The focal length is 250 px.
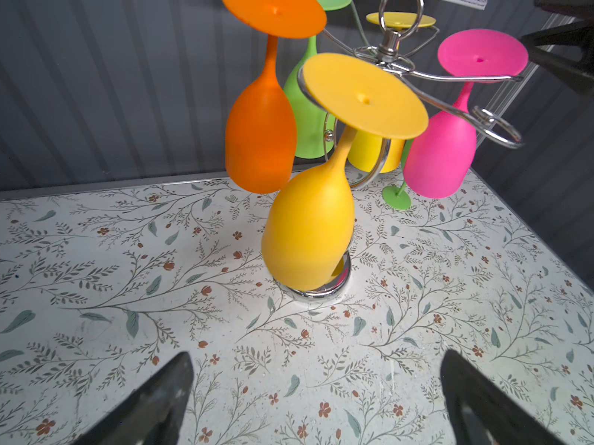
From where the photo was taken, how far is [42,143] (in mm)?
448

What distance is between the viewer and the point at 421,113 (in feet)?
0.456

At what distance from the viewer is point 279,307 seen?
0.402 meters

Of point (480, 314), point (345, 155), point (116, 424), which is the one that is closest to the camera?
point (116, 424)

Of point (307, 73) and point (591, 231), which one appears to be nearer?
point (307, 73)

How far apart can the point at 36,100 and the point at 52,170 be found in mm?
128

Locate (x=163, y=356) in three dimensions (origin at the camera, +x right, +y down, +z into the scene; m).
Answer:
(-0.174, 0.165, 0.344)

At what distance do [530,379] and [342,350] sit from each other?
0.320 meters

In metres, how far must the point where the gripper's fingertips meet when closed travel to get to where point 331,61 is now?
0.153

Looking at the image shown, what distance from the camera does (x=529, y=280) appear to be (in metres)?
0.502

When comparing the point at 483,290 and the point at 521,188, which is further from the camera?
the point at 521,188

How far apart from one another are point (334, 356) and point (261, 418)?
12.1 cm

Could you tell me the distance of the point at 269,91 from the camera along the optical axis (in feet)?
0.759

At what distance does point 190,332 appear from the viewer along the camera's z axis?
1.197 feet

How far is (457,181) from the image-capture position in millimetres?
323

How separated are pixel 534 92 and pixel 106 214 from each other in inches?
40.20

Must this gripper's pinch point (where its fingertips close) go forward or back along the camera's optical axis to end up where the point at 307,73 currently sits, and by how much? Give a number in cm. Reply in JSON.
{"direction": "forward", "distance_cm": 3.7}

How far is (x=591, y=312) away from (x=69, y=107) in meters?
1.029

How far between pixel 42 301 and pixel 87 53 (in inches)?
12.91

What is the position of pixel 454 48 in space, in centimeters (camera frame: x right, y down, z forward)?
(15.4, -15.8, 23.1)

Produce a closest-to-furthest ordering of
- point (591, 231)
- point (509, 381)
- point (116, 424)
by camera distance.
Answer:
point (116, 424), point (509, 381), point (591, 231)

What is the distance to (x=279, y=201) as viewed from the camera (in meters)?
0.207

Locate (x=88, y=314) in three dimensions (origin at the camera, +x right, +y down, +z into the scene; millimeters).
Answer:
(-282, 117, 363)

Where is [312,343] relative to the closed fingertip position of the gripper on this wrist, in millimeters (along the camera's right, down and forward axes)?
(19, 119, 282)

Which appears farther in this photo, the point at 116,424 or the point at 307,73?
the point at 307,73

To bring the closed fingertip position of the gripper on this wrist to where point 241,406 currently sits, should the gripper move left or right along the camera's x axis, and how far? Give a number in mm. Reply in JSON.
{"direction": "left", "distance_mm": 75}

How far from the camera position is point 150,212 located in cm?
47.6
